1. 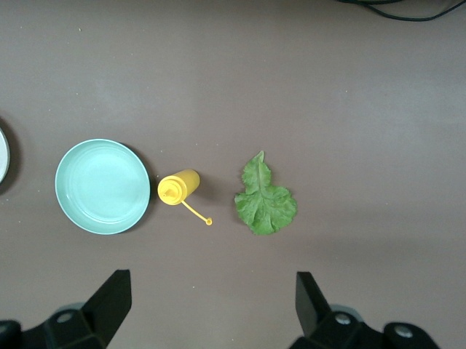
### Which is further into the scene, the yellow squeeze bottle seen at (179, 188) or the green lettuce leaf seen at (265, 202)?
Comparing the yellow squeeze bottle seen at (179, 188) with the green lettuce leaf seen at (265, 202), the object at greater depth is the green lettuce leaf.

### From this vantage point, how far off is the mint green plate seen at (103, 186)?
Seen from the camera, the mint green plate seen at (103, 186) lies at a depth of 59 cm.

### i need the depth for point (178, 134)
The distance between the lens and point (178, 134) is 58 cm.

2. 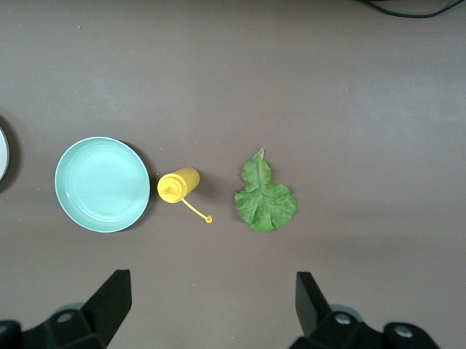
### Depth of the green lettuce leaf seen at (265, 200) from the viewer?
Relative to the camera, the green lettuce leaf seen at (265, 200) sits at a depth of 58 cm.

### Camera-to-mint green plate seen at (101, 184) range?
Measured from the camera, the mint green plate seen at (101, 184) is 59 cm away.

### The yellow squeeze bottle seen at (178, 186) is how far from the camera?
The yellow squeeze bottle seen at (178, 186) sits 44 cm from the camera.

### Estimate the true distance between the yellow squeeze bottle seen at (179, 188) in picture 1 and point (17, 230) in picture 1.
Between the yellow squeeze bottle seen at (179, 188) in picture 1 and point (17, 230) in picture 1, the distance is 45 cm.

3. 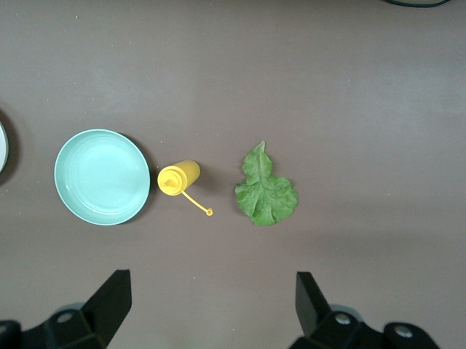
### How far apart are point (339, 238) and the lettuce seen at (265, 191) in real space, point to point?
Point (339, 238) and the lettuce seen at (265, 191) are 19 cm apart.

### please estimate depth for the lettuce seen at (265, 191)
In this image, the depth of the lettuce seen at (265, 191) is roughly 57 cm.

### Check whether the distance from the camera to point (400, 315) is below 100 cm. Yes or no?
Yes.

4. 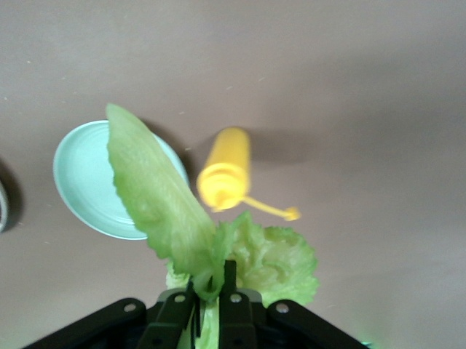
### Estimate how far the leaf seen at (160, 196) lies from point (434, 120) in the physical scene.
Point (434, 120) and the leaf seen at (160, 196) are 39 cm apart.

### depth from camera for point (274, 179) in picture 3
The distance from the camera to point (274, 179) in picture 3 is 57 cm.

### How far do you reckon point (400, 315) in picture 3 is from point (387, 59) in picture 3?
The distance separating point (400, 315) in picture 3 and point (387, 59) in picture 3 is roughly 54 cm.

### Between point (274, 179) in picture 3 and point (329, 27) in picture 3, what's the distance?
The 3D distance between point (274, 179) in picture 3 and point (329, 27) in picture 3 comes to 31 cm.

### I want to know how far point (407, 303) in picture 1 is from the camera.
Point (407, 303) in picture 1 appears at a camera distance of 60 cm.

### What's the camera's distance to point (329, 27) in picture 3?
The camera is separated from point (329, 27) in picture 3 by 53 cm.

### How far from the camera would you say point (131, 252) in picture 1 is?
The distance between the lens and point (131, 252) in picture 1 is 61 cm.

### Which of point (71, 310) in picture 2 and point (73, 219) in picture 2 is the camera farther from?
Looking at point (71, 310) in picture 2 and point (73, 219) in picture 2, the one further back is point (73, 219) in picture 2.

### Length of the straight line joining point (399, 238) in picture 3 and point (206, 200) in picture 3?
The estimated distance from point (206, 200) in picture 3 to point (399, 238) in picture 3 is 41 cm.

